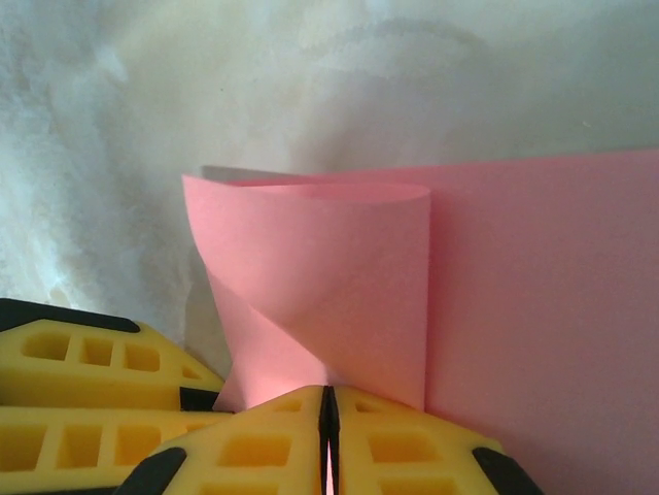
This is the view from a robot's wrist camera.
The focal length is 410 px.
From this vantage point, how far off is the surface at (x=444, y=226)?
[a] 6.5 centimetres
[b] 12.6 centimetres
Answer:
[a]
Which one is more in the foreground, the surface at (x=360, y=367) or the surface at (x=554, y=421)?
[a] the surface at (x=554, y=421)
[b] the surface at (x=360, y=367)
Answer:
[a]
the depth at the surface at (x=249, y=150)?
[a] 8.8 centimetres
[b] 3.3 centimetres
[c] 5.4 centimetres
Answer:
[a]
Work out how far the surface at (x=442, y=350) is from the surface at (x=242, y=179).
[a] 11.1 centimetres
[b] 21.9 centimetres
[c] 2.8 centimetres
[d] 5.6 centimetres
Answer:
[d]
